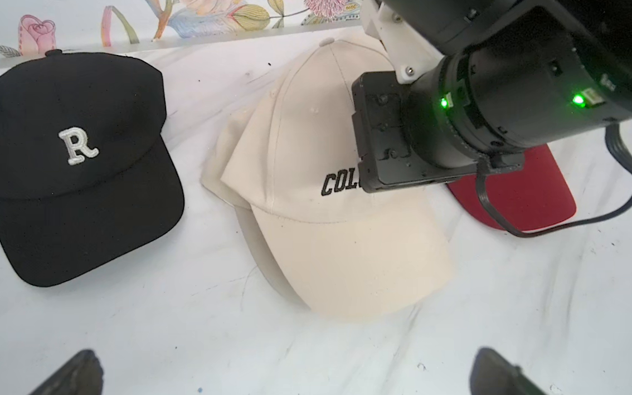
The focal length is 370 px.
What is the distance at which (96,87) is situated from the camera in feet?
1.118

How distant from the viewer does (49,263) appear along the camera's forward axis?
317 mm

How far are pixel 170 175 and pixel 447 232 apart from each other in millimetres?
308

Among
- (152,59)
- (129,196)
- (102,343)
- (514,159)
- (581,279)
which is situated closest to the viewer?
(514,159)

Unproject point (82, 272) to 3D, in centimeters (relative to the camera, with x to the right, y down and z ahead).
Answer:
(-20.3, 5.9, 31.6)

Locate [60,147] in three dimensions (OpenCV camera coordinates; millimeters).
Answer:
(-236, -43, 325)

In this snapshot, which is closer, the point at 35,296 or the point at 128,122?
the point at 35,296

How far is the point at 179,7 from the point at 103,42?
122 millimetres

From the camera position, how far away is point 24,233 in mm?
327

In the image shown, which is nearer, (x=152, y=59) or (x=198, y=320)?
(x=198, y=320)

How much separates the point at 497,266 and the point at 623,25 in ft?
1.097

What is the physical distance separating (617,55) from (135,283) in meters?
0.357

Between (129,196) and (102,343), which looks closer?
(102,343)

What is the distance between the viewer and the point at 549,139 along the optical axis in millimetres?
157

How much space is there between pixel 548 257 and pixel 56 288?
49.8 centimetres

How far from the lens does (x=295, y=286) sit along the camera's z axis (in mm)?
324

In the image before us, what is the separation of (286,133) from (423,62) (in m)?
0.140

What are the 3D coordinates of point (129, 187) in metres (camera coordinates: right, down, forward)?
(-0.188, -0.011, 0.362)

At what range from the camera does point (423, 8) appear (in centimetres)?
13.1

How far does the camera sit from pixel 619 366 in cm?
39.0

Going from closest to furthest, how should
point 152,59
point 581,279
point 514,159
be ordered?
point 514,159 → point 581,279 → point 152,59

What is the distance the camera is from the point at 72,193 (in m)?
0.342

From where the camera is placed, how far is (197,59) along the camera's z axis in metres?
0.511
